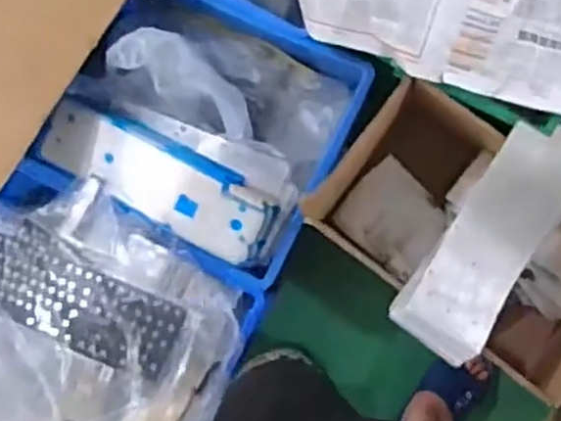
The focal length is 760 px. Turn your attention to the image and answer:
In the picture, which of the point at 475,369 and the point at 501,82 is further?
the point at 475,369

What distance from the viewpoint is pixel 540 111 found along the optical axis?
115.0cm

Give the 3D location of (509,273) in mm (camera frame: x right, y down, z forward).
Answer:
(351, 97, 1152)

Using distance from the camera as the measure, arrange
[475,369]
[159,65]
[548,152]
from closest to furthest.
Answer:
[548,152], [159,65], [475,369]

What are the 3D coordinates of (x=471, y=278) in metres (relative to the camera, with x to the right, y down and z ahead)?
(0.289, 0.103, 1.140)

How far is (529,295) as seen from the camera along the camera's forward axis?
134.1 cm

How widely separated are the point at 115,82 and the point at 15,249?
0.338 meters

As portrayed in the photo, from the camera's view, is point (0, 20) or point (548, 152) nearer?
point (548, 152)

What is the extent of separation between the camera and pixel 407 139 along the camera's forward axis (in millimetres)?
1488

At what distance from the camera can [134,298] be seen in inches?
47.30

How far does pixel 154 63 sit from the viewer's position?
121.8 centimetres

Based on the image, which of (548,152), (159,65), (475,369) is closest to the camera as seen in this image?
(548,152)

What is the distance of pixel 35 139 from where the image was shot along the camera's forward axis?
1.305m

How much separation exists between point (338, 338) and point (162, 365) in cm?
40.8

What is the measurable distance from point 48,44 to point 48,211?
289 mm

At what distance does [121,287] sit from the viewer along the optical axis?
1.215m

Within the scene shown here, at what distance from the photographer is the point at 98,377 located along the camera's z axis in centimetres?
118.9

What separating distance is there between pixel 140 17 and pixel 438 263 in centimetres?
67.7

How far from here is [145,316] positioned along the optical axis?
3.924 ft

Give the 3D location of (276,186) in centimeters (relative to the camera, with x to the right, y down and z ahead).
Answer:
(-0.6, -4.1, 128.0)

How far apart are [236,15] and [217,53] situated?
0.332 ft

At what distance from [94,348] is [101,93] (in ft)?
1.496
